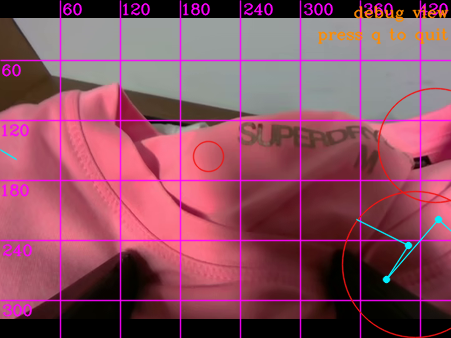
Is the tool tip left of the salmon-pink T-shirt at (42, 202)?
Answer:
No
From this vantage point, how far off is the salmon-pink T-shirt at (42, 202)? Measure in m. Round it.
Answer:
The salmon-pink T-shirt at (42, 202) sits about 0.10 meters away.
